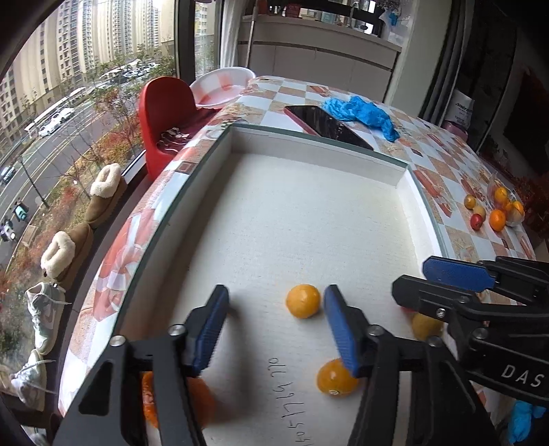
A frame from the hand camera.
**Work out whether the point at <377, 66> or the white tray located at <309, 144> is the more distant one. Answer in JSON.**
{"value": "point at <377, 66>"}

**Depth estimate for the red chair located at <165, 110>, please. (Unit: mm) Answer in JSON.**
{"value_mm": 648}

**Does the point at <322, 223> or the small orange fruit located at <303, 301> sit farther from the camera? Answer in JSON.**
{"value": "point at <322, 223>"}

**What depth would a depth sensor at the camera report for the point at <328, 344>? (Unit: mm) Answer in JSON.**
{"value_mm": 116}

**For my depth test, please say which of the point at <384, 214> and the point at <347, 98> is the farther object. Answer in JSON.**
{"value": "point at <347, 98>"}

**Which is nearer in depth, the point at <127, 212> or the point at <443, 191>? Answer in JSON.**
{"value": "point at <443, 191>"}

